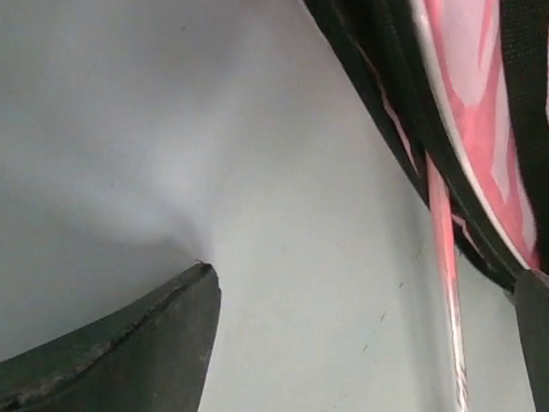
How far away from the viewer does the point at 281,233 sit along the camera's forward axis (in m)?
0.178

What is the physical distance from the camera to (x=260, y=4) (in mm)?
166

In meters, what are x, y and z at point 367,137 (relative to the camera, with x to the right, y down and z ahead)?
(0.034, -0.025, 0.203)

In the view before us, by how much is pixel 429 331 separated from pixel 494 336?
6.9 cm

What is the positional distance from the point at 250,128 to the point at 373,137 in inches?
2.27

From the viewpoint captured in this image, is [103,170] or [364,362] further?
[364,362]

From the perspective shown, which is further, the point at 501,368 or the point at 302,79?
the point at 501,368

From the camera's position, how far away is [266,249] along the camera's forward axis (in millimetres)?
174

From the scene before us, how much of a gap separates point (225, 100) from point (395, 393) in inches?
5.54

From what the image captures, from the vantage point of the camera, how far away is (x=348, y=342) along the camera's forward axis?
0.203m

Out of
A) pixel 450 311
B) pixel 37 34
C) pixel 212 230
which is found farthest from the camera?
pixel 450 311

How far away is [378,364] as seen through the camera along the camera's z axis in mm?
217

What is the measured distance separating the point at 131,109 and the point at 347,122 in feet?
0.260

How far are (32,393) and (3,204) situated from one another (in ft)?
0.193

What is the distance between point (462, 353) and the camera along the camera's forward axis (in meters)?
0.258

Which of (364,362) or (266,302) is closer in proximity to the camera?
(266,302)

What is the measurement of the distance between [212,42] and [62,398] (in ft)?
0.339

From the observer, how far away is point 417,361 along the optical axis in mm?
237

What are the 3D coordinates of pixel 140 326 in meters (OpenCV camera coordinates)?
(-0.024, 0.022, 0.107)

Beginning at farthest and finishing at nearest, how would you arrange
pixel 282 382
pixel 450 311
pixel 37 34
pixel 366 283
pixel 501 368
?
1. pixel 501 368
2. pixel 450 311
3. pixel 366 283
4. pixel 282 382
5. pixel 37 34

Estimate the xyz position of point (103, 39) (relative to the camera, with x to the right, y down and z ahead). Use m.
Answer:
(-0.038, -0.038, 0.137)

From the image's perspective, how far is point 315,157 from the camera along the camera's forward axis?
0.609ft

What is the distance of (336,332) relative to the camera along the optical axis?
0.199 m
